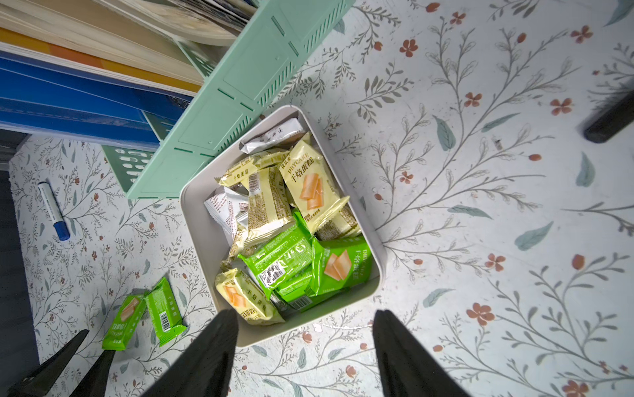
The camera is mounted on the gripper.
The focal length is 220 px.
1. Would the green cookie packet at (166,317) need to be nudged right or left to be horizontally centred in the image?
right
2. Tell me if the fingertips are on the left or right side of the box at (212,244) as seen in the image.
right
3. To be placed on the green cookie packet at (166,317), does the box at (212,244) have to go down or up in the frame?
down
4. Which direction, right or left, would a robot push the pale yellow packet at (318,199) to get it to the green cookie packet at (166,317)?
left
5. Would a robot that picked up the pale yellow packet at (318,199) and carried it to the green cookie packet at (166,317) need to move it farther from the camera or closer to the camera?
farther
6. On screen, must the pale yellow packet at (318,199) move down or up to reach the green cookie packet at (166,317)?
down
